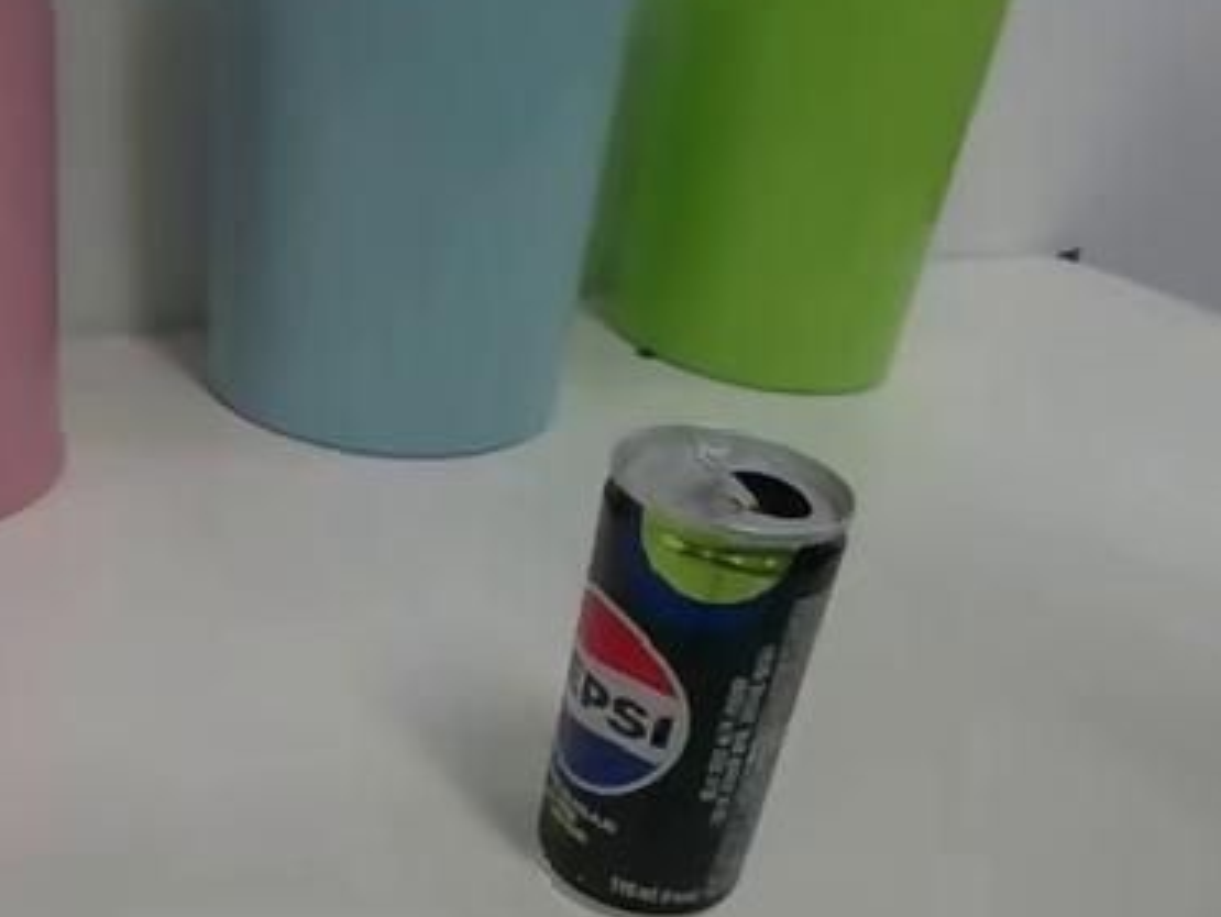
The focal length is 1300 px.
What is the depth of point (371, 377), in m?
0.491
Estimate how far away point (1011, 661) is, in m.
0.437
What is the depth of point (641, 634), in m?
0.270
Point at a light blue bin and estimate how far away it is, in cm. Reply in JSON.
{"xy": [417, 54], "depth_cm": 42.9}
